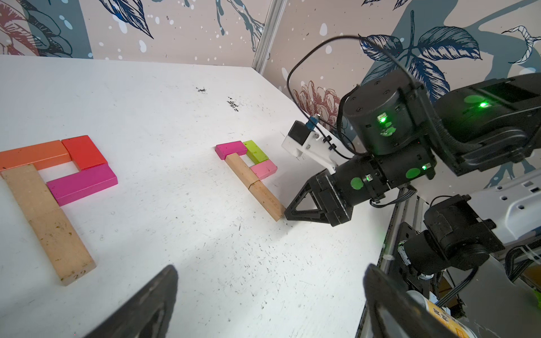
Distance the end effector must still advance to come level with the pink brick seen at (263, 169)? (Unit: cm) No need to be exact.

28 cm

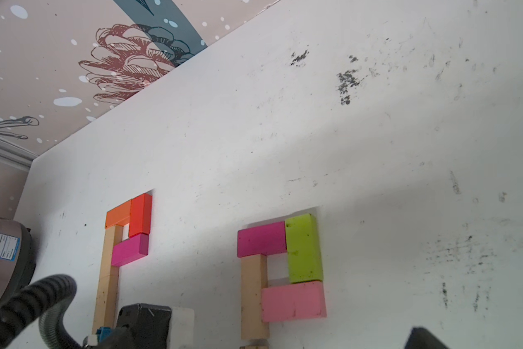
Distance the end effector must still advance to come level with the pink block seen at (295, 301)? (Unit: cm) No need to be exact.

12 cm

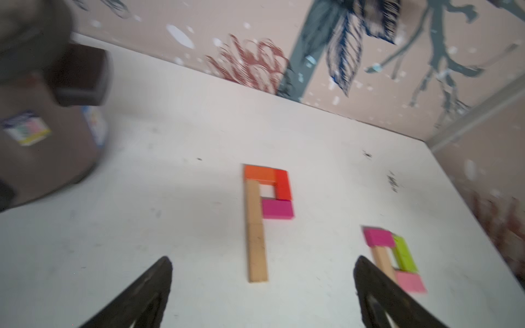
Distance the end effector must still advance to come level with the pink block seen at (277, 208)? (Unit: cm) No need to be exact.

19 cm

